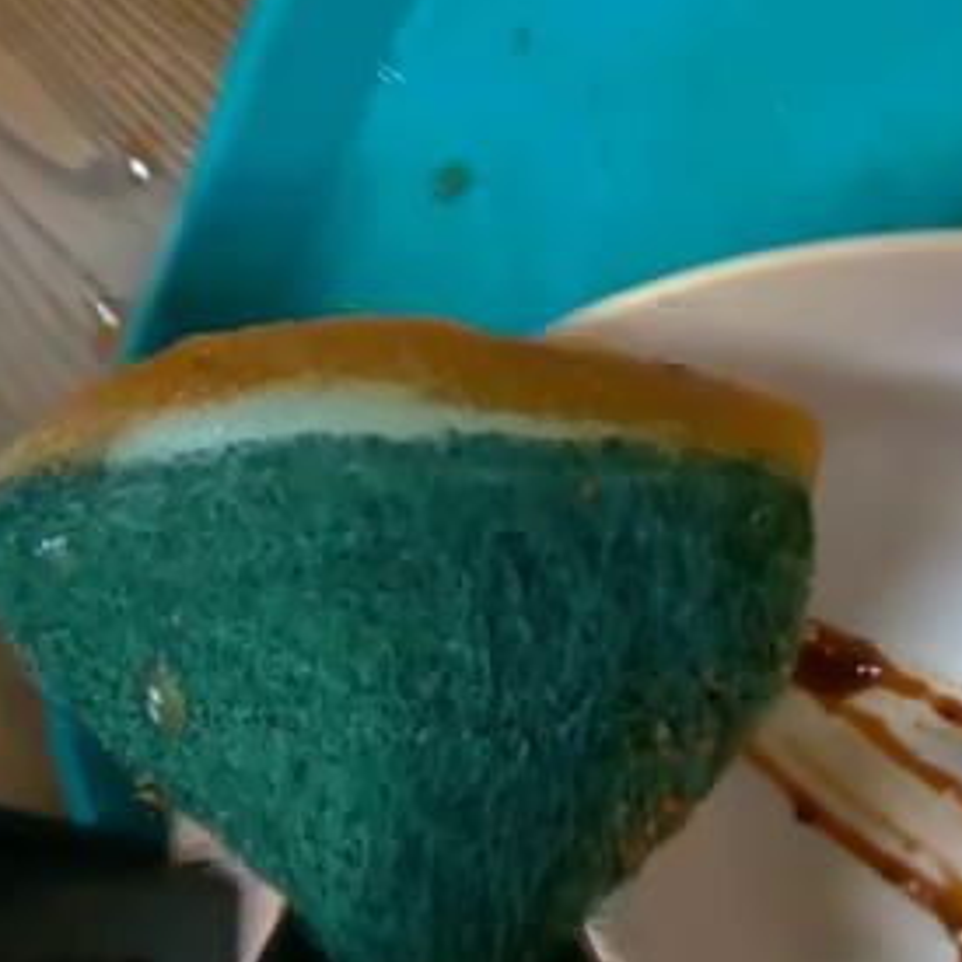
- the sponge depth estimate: 7 cm.
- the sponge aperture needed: 5 cm.
